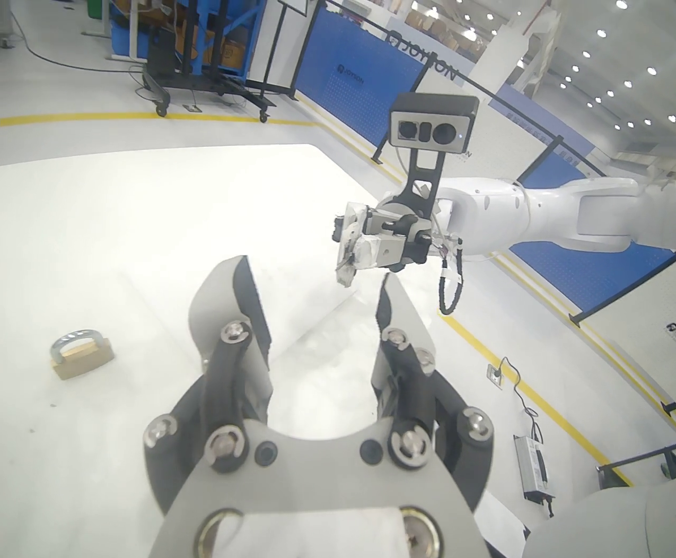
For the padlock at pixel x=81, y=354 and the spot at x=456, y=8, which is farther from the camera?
The spot at x=456, y=8 is deeper.
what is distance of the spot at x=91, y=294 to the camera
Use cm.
25.5 centimetres, roughly.
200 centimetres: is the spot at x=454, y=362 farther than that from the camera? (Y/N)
N
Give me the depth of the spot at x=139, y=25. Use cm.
About 196.3 centimetres.
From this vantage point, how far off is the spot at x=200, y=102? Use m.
Depth: 2.174 metres.
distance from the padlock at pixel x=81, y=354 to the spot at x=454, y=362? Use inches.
It comes to 66.4 inches.
